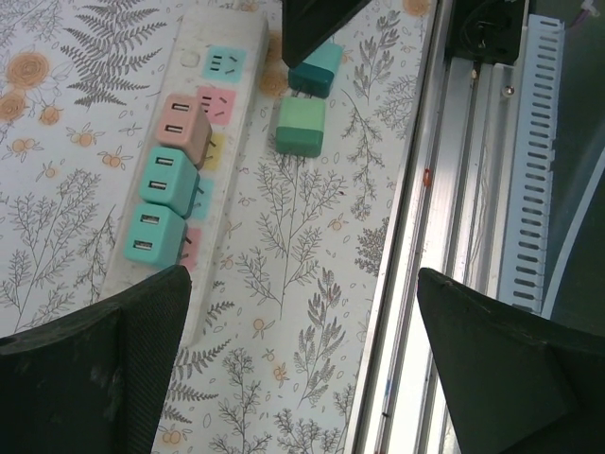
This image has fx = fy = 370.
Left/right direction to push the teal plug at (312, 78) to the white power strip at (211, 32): left.
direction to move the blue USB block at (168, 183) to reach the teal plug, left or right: right
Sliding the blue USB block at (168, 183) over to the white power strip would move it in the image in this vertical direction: up.
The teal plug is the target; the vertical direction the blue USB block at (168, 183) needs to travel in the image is up.
